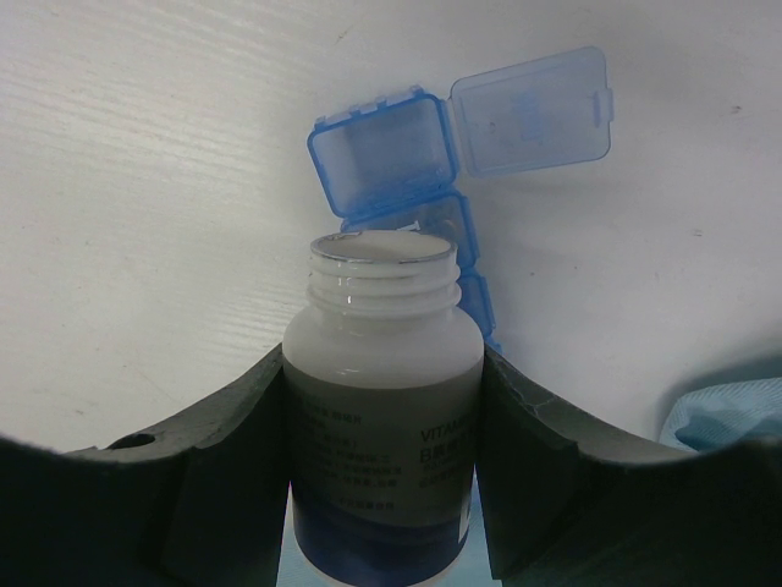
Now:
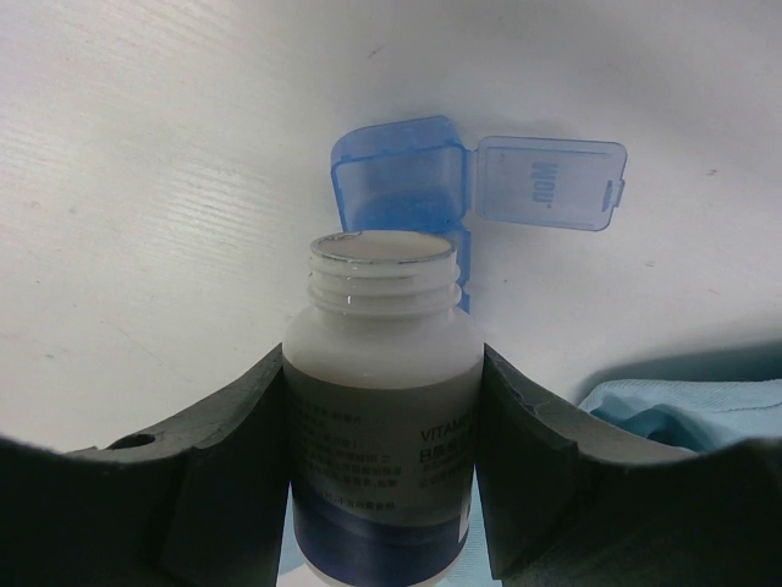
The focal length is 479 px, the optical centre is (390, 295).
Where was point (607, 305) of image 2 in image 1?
[661, 292]
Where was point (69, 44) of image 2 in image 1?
[73, 76]
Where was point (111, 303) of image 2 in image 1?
[131, 343]
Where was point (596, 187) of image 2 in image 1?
[584, 104]
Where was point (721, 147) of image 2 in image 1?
[737, 78]
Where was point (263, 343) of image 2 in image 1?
hidden
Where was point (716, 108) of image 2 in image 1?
[716, 33]
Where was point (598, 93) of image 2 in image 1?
[577, 40]
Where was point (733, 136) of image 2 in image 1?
[748, 62]
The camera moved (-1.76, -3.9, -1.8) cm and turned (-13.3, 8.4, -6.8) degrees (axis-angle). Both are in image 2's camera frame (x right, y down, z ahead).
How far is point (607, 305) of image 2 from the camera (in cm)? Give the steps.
In image 1: (661, 292)
Lens distortion: small
Without the rotation = (661, 292) rotated by (13.3, -8.4, 6.8) degrees = (584, 210)
Shift in y = 210 - 305 = -95 px
Pixels from centre = 210 - 295 = -85 px
Depth = (focal length × move down - pixels from centre × move ahead) / shift = (479 × (-3.9) - (-85) × (-1.8)) / (-95) = (-1868.1 - 153) / (-95) = -2021.1 / (-95) = 21.3 cm
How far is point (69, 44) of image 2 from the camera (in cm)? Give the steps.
In image 1: (73, 76)
Lens distortion: small
Without the rotation = (73, 76) rotated by (13.3, -8.4, 6.8) degrees = (-65, -176)
Shift in y = -176 - 44 = -220 px
Pixels from centre = -176 - 295 = -471 px
Depth = (focal length × move down - pixels from centre × move ahead) / shift = (479 × (-3.9) - (-471) × (-1.8)) / (-220) = (-1868.1 - 847.8) / (-220) = -2715.9 / (-220) = 12.3 cm
